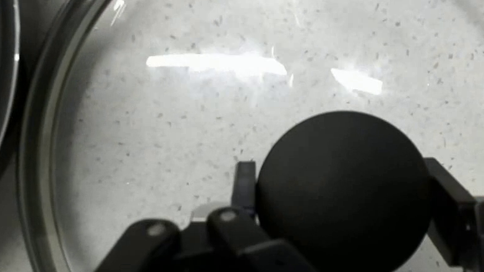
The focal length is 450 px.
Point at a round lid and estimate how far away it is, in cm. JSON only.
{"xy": [249, 98], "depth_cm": 24.3}
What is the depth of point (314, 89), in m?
0.245
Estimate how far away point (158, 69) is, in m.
0.238
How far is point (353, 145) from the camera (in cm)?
15.0
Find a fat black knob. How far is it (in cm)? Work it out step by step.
Location: (345, 191)
Endpoints: (279, 139), (418, 246)
Size in pixels = sqrt((418 - 279)^2 + (246 - 139)^2) = 175 px
Real size: about 5.6 cm
Depth = focal length * real size / size in pixels = 450 * 5.6 / 175 = 14.4 cm
